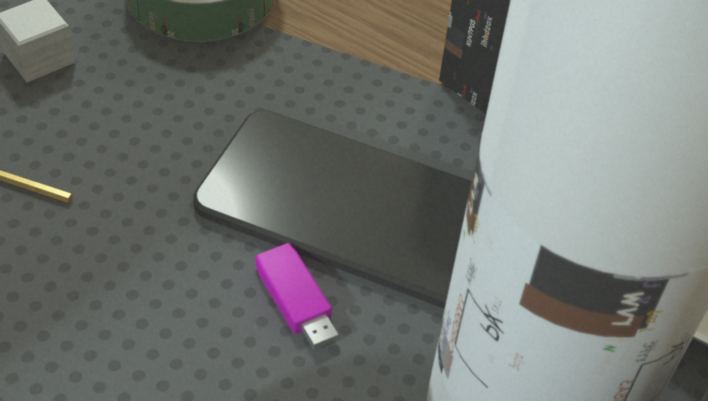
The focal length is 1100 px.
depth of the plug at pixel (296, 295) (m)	0.49
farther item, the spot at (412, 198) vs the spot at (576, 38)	spot at (412, 198)
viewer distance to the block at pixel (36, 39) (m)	0.56
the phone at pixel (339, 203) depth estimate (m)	0.52
